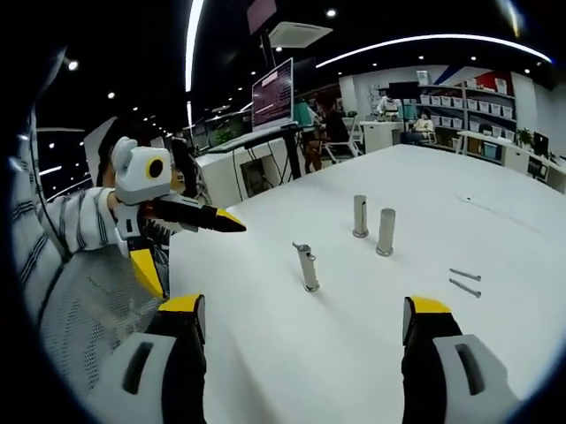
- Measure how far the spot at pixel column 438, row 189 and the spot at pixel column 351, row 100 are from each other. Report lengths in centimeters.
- about 599.8 centimetres
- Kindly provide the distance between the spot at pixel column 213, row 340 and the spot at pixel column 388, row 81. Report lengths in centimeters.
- about 624.0 centimetres
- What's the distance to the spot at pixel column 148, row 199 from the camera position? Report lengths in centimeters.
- about 17.8 centimetres
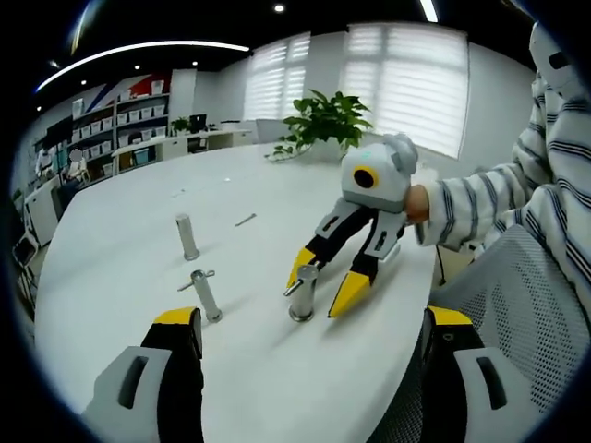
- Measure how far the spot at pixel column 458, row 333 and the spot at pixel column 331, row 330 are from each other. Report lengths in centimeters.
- about 14.2 centimetres
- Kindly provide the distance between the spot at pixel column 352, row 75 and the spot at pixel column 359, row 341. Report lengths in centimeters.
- about 295.4 centimetres
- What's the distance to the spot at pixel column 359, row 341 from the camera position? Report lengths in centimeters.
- about 17.1 centimetres
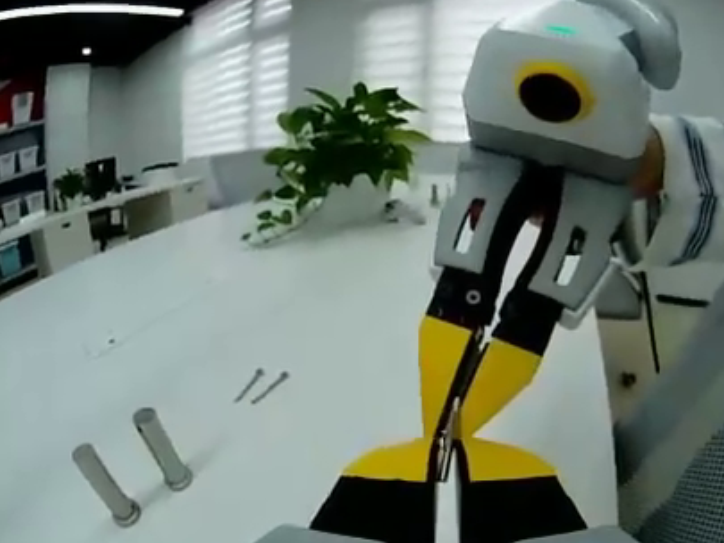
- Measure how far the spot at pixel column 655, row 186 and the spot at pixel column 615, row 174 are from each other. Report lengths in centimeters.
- about 6.2 centimetres
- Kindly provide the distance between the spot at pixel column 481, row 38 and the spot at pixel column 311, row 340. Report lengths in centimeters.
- about 37.3 centimetres
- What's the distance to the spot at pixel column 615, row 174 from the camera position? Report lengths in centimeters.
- about 12.6 centimetres
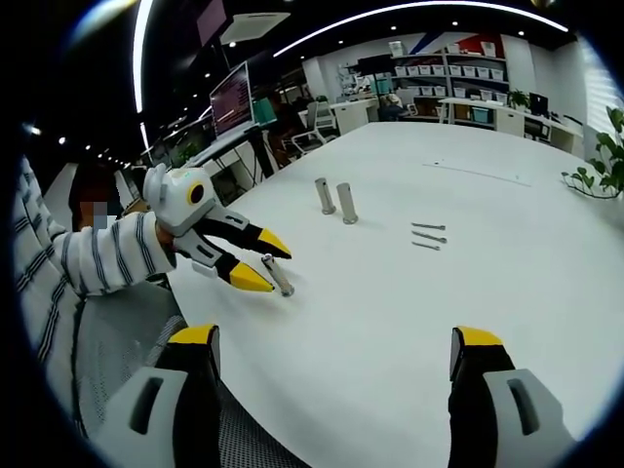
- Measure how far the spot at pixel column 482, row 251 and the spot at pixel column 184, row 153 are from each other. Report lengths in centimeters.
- about 335.9 centimetres
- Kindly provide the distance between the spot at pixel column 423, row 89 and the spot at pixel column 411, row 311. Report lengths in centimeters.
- about 536.3 centimetres
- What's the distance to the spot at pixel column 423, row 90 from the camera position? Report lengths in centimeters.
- about 351.9 centimetres
